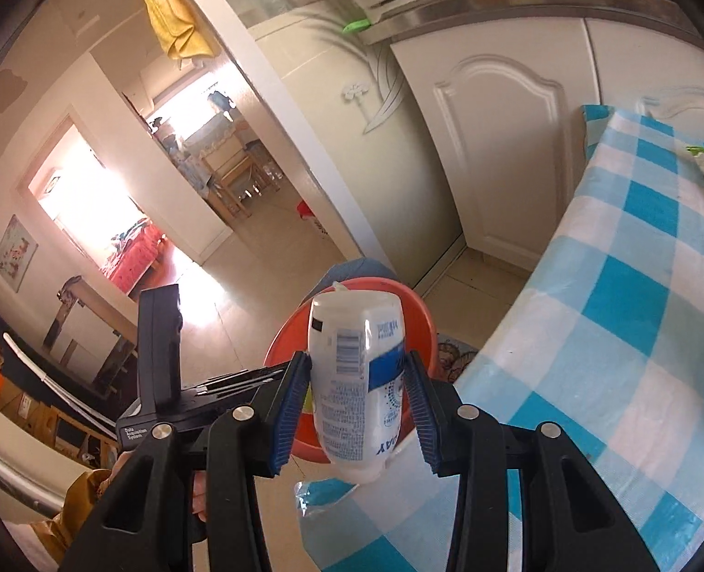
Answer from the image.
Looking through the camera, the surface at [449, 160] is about 0.61 metres away.
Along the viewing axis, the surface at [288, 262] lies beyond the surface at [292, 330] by 1.16 metres.
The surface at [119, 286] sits 2.91 metres from the camera.
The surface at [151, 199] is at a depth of 1.80 metres.
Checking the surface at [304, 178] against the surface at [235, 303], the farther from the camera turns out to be the surface at [235, 303].
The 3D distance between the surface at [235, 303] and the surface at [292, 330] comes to 1.33 metres.
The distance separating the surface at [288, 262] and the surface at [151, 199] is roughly 1.43 metres.
